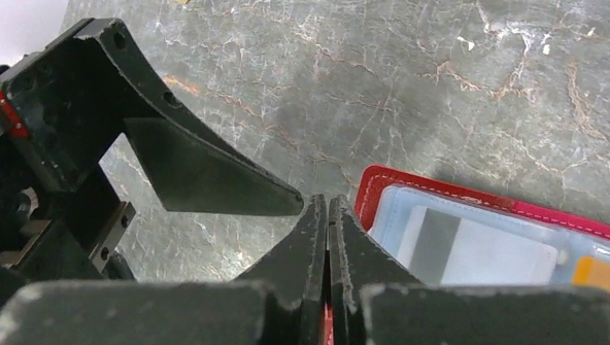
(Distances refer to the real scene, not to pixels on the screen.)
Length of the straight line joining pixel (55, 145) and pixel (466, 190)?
It's about 16.3 centimeters.
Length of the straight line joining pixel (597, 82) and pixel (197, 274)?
It's about 26.6 centimeters.
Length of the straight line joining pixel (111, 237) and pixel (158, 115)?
It's about 6.3 centimeters.
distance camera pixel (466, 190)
About 18.1 centimeters from the camera.
